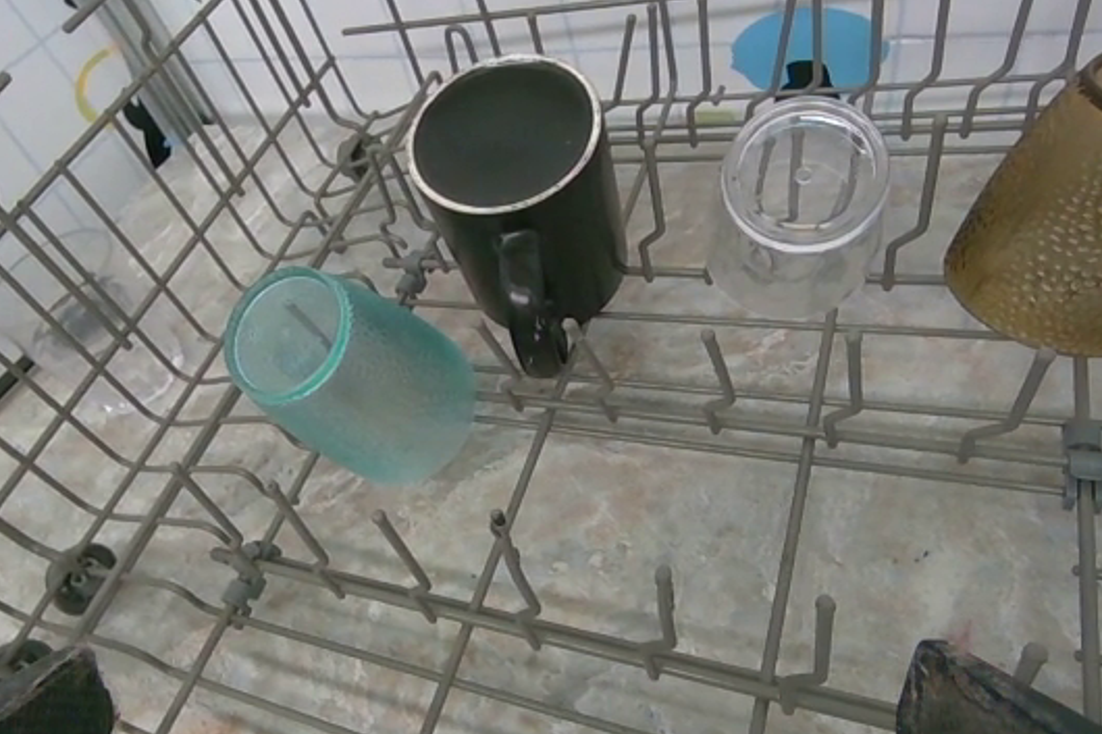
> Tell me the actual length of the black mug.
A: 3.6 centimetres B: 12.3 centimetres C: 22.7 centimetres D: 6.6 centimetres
B
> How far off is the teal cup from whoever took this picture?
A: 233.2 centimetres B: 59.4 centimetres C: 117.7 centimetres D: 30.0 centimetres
D
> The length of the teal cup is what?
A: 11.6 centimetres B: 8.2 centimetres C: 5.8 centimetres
A
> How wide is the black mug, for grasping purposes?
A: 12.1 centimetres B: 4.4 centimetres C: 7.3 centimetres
C
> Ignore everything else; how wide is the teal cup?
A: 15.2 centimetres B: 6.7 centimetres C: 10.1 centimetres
B
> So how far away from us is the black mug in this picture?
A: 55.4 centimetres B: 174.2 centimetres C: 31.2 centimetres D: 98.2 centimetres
C
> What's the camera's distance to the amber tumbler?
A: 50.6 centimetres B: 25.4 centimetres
B
